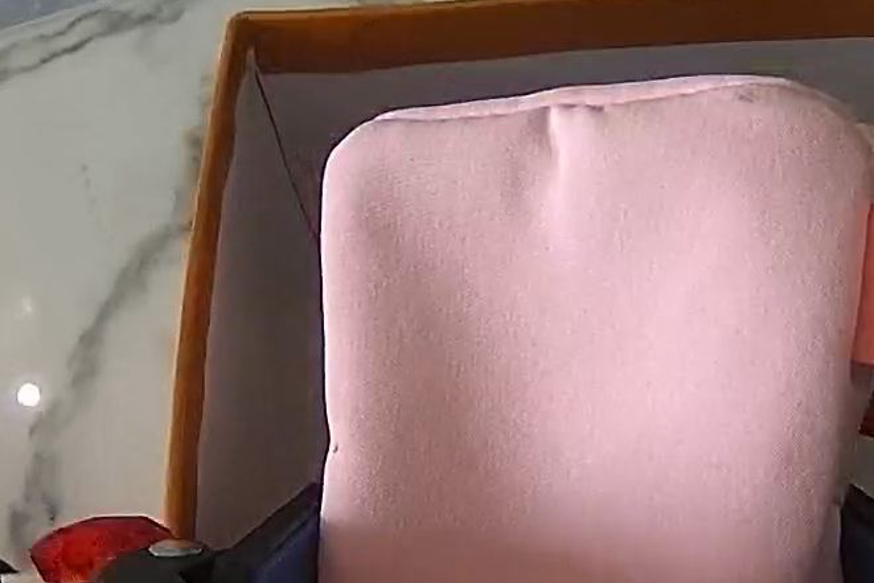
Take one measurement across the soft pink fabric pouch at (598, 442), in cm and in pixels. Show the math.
Actual size ≈ 6.4 cm
Opposite edges: (329, 427), (847, 456)
Apparent size = √((847 - 329)² + (456 - 427)²) = 519 px
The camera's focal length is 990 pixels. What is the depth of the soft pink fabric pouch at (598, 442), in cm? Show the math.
Depth = focal length · actual size / apparent size = 990 · 6.4 / 519 = 12.2 cm
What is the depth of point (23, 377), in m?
0.257
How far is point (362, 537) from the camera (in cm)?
11.8
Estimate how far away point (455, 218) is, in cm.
12.3
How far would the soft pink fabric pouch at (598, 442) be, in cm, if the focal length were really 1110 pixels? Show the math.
Depth = focal length · actual size / apparent size = 1110 · 6.4 / 519 = 13.7 cm
